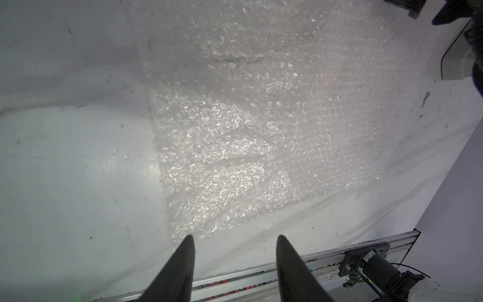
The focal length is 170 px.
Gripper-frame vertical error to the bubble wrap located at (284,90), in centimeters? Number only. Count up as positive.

5.7

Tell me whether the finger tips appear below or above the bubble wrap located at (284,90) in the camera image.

below

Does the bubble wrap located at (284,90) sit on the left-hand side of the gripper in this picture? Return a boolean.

false

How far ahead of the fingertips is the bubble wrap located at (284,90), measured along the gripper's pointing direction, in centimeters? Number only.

13.4

